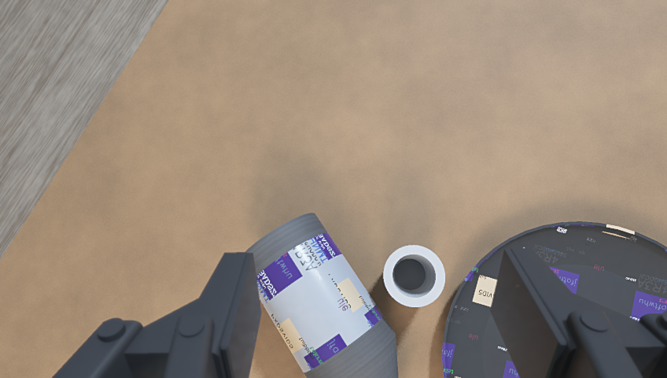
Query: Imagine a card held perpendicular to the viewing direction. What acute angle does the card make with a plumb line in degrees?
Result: Approximately 77 degrees.
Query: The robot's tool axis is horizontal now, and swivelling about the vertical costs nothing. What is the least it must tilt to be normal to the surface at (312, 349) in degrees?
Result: Approximately 67 degrees.
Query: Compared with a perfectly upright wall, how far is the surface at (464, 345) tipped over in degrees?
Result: Approximately 69 degrees.
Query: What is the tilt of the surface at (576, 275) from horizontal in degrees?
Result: Approximately 0 degrees.
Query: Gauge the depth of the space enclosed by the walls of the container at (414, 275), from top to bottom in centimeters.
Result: Approximately 4.7 centimetres.
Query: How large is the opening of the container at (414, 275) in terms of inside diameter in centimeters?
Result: Approximately 2.3 centimetres.
